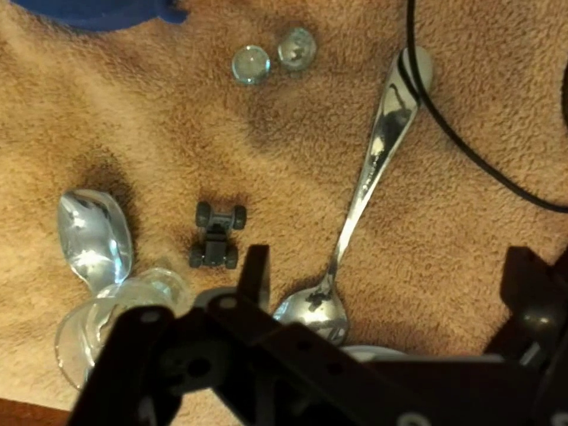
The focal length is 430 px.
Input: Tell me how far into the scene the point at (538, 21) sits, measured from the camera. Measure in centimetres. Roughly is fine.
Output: That's 21 centimetres.
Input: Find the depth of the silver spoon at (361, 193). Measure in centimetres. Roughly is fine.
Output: Estimated at 23 centimetres.
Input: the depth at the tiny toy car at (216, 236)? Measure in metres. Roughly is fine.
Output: Its depth is about 0.23 metres.
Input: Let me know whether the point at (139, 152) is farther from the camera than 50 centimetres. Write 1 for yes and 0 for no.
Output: 0
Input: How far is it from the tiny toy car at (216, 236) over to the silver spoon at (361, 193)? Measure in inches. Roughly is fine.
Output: Somewhere around 3 inches.
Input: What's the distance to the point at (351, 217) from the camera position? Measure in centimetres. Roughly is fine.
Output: I'd say 23 centimetres.
